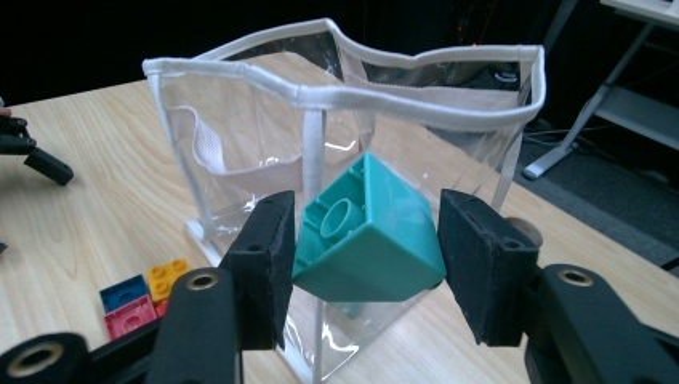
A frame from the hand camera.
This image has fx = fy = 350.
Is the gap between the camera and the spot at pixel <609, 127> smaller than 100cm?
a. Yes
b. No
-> b.
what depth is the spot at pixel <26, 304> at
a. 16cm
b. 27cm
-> b.
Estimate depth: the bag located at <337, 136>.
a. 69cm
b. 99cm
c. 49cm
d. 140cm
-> c.
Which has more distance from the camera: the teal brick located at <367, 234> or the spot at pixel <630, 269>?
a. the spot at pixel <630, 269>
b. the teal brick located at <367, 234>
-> a.
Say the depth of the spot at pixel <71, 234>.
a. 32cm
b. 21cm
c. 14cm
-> a.
